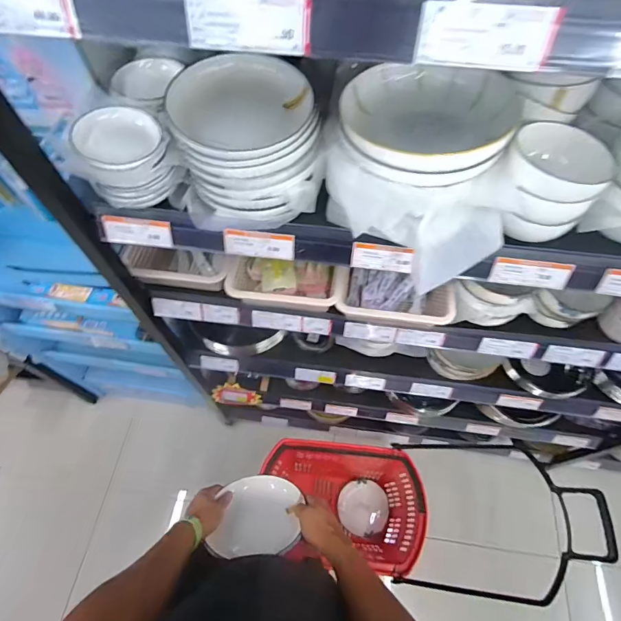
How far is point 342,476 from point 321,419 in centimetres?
22.4

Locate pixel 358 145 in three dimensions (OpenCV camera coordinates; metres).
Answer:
(0.055, -0.187, 0.451)

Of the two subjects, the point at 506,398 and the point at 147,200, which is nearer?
the point at 147,200

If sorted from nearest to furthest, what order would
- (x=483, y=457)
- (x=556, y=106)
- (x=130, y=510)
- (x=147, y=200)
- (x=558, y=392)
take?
(x=556, y=106) → (x=147, y=200) → (x=558, y=392) → (x=483, y=457) → (x=130, y=510)

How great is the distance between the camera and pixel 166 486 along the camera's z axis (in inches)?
64.43

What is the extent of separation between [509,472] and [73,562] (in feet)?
5.15

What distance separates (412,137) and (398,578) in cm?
104.9

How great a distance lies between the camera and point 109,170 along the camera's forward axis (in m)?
0.49

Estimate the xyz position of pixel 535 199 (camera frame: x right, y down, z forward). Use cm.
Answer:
(26.4, -13.0, 46.4)

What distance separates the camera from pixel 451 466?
1474 millimetres

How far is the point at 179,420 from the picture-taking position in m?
1.68

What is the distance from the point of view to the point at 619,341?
65.6cm

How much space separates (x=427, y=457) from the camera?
1.54m

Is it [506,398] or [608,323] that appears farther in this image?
[506,398]

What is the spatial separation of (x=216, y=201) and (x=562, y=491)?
1.02 metres

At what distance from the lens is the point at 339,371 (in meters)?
0.96

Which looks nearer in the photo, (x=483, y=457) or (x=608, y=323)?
(x=608, y=323)

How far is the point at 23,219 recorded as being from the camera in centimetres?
106.2

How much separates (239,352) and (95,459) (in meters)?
1.01

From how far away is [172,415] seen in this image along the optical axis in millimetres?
1668

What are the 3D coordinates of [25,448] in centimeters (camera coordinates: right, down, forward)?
(-107.5, 52.1, 149.0)

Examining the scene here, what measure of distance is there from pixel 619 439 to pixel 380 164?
1.19m

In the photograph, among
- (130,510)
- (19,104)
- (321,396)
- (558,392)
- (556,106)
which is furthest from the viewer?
(130,510)
